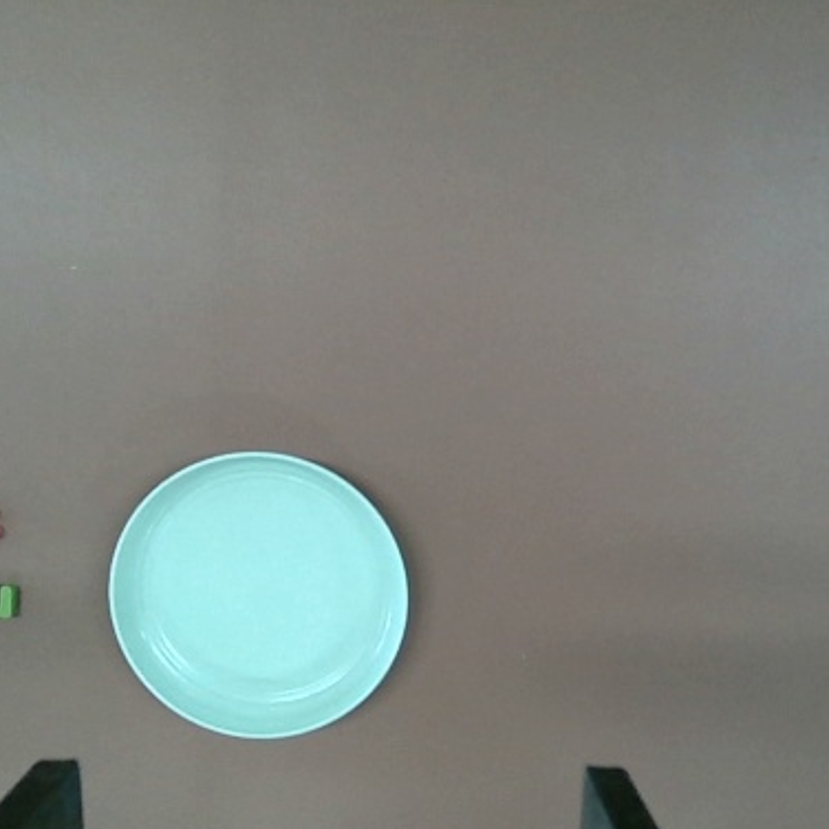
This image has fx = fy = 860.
1. 9cm of clearance, enough for the green plate at (x=259, y=594)? True or false?
false
2. Quick one: depth of the green plate at (x=259, y=594), in cm?
58.7
